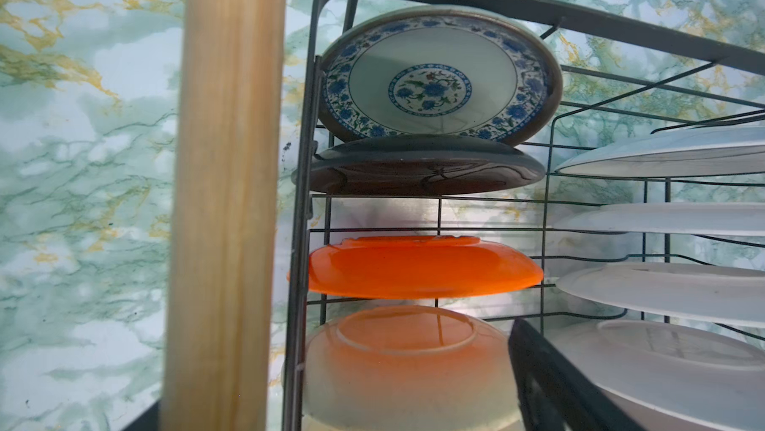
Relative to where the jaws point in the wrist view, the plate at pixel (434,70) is 0.06 m up.
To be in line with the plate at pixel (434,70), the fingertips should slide 0.03 m to the right.
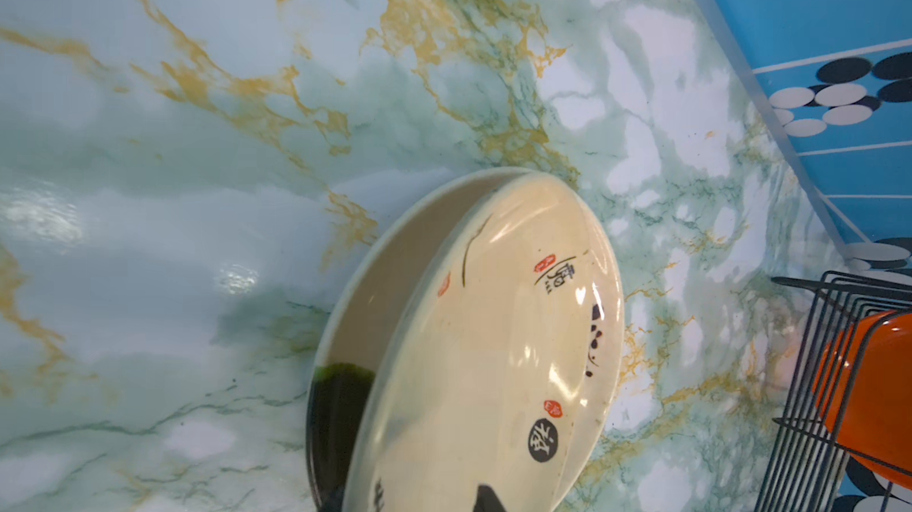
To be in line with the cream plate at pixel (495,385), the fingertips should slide 0.03 m to the right.
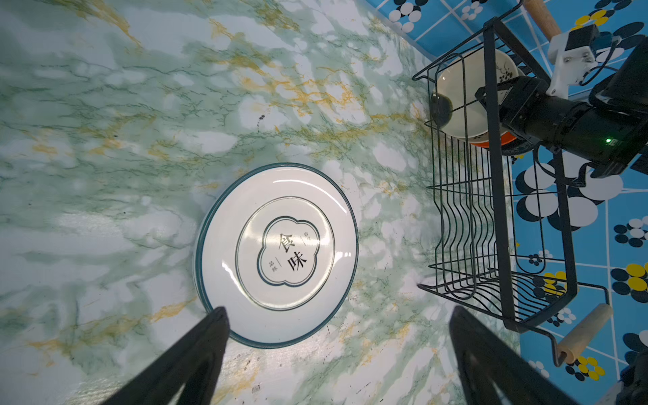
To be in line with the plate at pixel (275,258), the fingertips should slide 0.06 m to the left.
